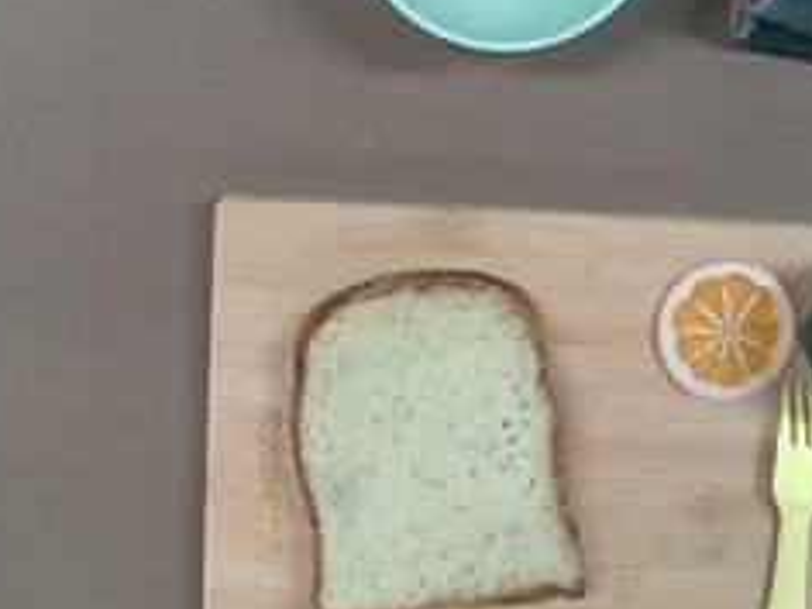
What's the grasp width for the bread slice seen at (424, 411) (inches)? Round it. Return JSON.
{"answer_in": 4}

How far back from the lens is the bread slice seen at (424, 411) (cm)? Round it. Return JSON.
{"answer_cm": 55}

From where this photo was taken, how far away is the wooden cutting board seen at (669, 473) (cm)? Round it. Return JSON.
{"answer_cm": 56}

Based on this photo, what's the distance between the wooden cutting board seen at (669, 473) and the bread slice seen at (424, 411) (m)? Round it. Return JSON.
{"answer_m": 0.11}

